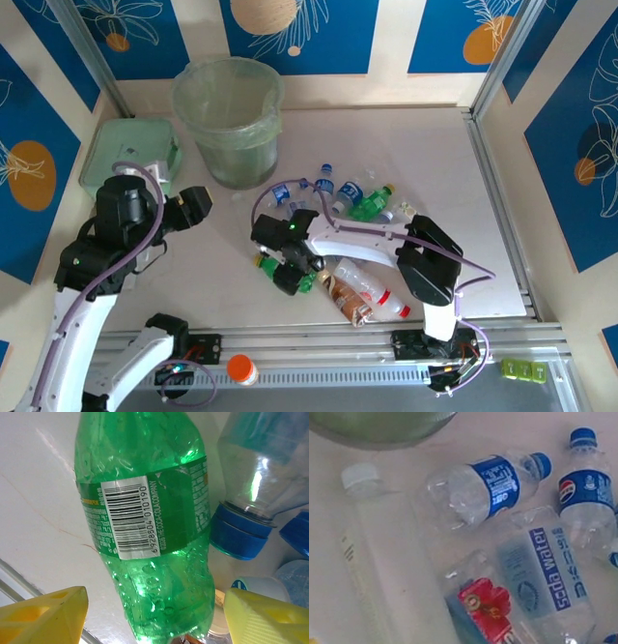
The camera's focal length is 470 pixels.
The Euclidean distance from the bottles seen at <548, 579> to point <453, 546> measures 9.4 centimetres.
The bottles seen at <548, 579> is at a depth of 41.6 centimetres.
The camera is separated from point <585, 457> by 50.5 centimetres.
